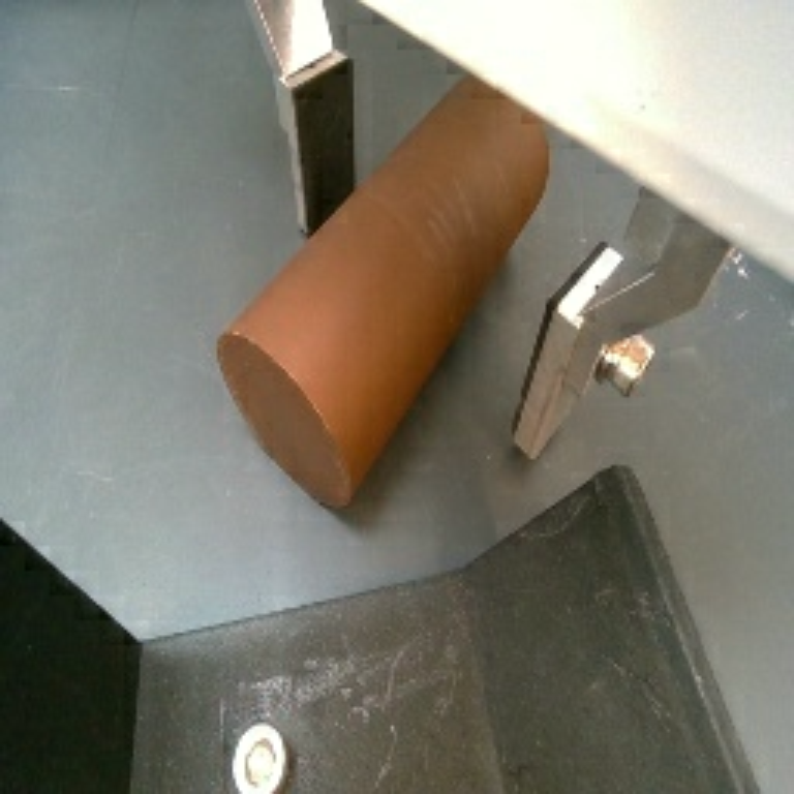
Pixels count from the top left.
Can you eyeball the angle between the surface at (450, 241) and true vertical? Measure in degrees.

about 49°

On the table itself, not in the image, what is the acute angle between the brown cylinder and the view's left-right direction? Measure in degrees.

about 54°

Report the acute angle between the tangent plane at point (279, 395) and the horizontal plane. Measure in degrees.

about 89°

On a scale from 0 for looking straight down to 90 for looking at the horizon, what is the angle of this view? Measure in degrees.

about 35°

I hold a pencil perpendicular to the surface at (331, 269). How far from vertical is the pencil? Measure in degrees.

about 6°

